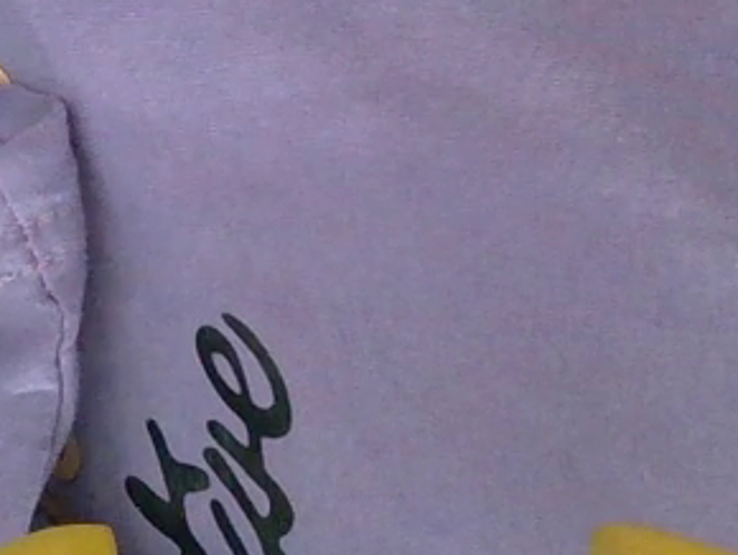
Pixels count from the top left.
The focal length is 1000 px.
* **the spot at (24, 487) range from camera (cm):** 16
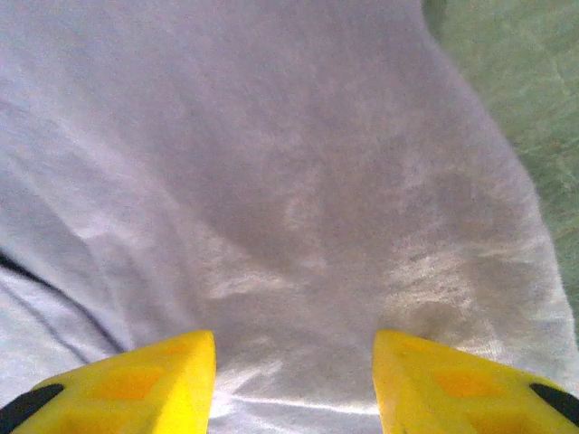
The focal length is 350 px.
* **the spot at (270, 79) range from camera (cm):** 7
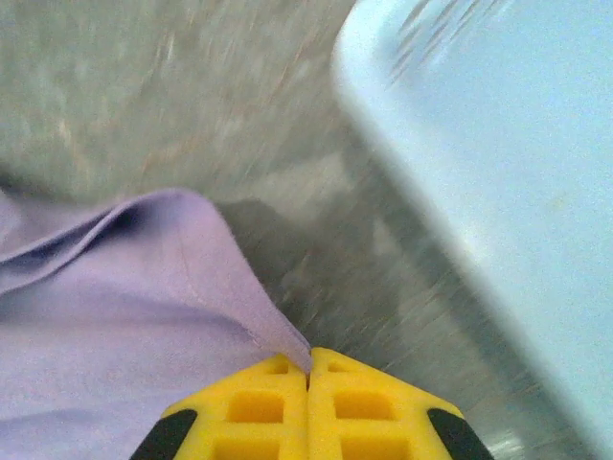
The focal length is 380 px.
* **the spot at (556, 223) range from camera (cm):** 16
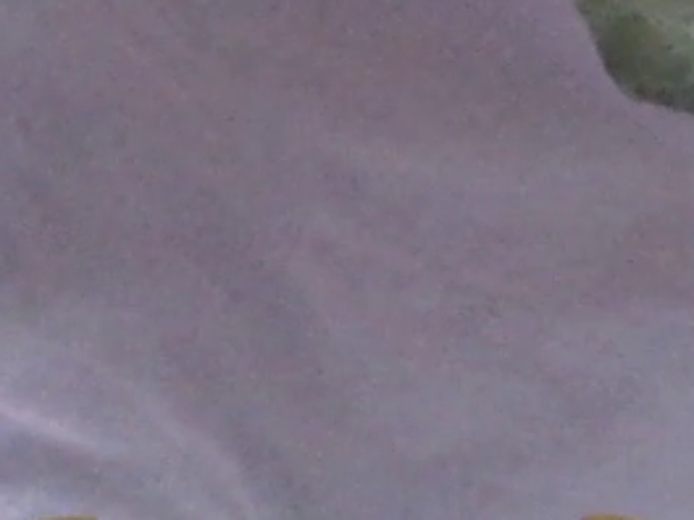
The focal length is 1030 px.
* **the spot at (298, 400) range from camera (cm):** 13
